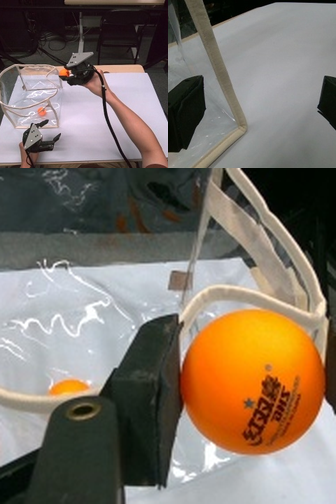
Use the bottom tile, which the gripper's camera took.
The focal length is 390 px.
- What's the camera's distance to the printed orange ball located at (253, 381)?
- 7 centimeters
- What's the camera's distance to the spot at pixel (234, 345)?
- 8 centimeters
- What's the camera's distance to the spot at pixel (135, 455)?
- 8 centimeters
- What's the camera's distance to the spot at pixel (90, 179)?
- 36 centimeters
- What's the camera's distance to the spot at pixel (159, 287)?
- 49 centimeters
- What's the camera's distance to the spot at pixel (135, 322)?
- 43 centimeters
